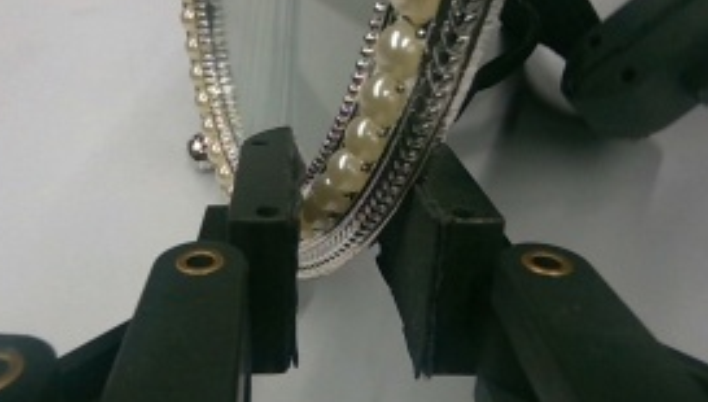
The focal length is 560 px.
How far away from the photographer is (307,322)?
0.146 meters

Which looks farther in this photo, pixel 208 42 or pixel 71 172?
pixel 71 172

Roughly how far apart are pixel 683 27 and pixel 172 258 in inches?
4.18

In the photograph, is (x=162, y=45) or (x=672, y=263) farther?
(x=162, y=45)

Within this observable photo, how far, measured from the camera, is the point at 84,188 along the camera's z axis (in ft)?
0.606

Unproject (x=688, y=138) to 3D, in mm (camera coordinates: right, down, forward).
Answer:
(93, -17, 166)

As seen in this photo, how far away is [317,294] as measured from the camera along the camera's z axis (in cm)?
15.1

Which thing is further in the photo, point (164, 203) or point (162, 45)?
point (162, 45)

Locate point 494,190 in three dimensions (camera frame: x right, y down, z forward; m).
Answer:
(0.039, -0.003, 0.164)

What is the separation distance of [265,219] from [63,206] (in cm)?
13.2

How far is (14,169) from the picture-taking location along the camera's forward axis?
0.639 ft

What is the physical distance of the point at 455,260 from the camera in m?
0.081

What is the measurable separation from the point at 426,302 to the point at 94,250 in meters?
0.124

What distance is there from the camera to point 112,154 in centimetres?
19.3

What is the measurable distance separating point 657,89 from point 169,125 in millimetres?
151

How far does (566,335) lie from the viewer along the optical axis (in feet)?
0.214

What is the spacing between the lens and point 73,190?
185 mm

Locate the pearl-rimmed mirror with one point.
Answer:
(364, 58)
